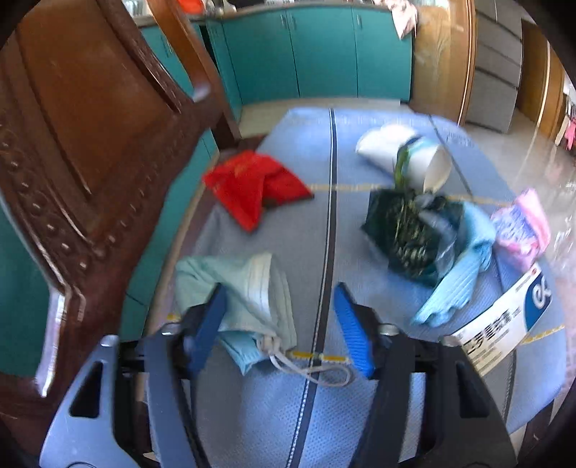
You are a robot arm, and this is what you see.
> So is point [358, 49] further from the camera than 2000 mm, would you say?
No.
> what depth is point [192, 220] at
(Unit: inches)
8.6 in.
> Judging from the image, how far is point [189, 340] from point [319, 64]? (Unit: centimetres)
159.5 cm.
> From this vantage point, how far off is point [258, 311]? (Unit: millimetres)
120 mm.
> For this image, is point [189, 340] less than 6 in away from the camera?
Yes.
